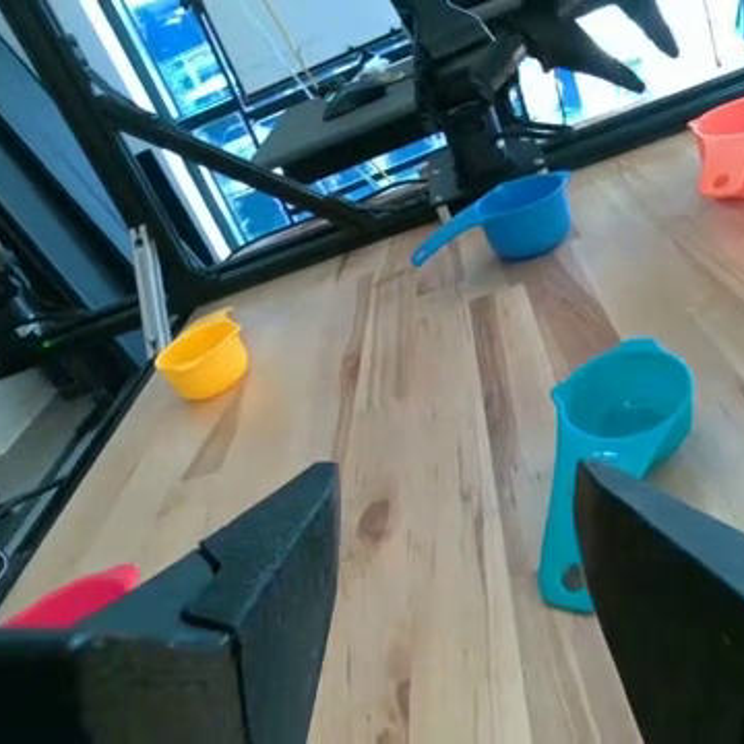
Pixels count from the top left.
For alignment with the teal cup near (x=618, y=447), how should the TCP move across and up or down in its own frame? 3.2 in to the right, then 2.9 in down
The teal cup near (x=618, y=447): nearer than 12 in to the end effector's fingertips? Yep
